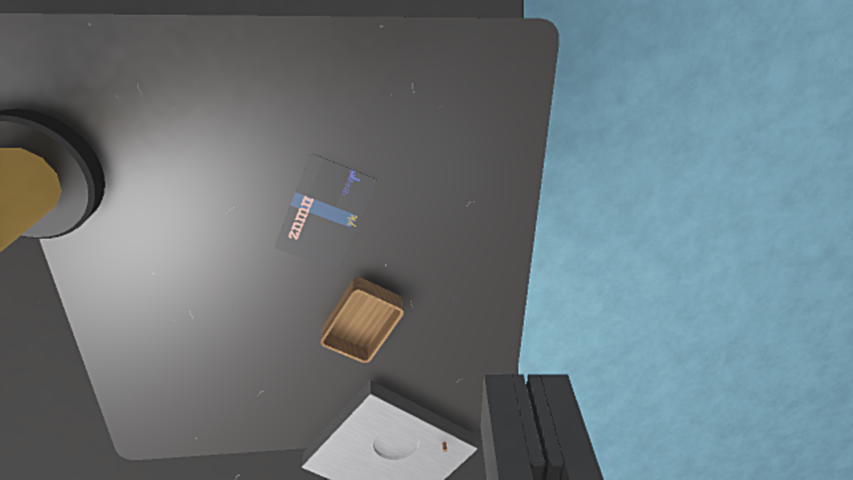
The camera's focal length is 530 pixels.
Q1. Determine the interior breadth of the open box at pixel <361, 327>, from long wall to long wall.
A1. 0.04 metres.

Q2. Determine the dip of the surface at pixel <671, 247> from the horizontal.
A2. 0°.

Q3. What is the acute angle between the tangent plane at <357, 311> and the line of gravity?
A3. 90°.

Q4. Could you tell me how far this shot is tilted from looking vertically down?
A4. 28°.

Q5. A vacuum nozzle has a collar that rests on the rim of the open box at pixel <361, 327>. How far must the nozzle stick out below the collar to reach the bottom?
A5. 0.02 metres.

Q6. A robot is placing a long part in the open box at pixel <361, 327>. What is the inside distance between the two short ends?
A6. 0.06 metres.

